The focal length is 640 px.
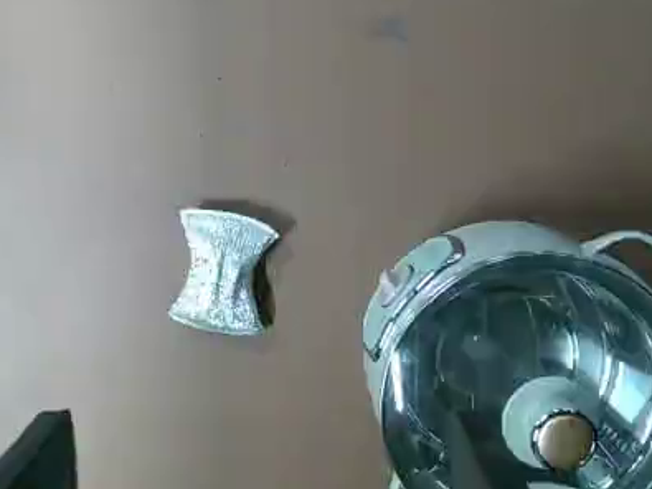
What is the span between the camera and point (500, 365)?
60.5 cm

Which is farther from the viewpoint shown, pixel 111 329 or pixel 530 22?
pixel 111 329

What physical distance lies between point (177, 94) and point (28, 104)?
143mm

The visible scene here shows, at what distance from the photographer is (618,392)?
53.5cm

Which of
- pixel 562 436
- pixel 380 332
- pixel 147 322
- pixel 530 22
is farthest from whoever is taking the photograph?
pixel 147 322

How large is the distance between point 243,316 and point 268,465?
161 millimetres

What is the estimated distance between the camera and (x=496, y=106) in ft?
1.918

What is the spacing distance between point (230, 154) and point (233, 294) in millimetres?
132

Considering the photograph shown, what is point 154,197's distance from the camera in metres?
0.603

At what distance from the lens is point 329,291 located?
2.034 feet

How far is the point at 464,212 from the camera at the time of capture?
0.604m

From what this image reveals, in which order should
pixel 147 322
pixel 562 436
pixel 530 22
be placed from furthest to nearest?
pixel 147 322
pixel 530 22
pixel 562 436

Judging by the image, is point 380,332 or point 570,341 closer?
point 380,332

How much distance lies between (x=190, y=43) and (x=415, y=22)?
20.7cm

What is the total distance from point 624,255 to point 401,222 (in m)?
0.208

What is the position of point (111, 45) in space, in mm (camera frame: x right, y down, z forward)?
(-200, -185, 575)

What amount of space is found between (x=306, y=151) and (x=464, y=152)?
147 mm

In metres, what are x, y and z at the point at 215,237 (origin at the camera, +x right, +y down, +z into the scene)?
(-0.104, -0.008, 0.598)

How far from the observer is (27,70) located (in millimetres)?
579

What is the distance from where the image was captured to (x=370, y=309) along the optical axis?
56.3 centimetres

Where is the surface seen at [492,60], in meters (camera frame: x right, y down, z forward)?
(0.152, -0.168, 0.576)

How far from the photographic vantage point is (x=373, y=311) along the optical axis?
1.807 feet

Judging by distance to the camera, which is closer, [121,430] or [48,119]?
[48,119]
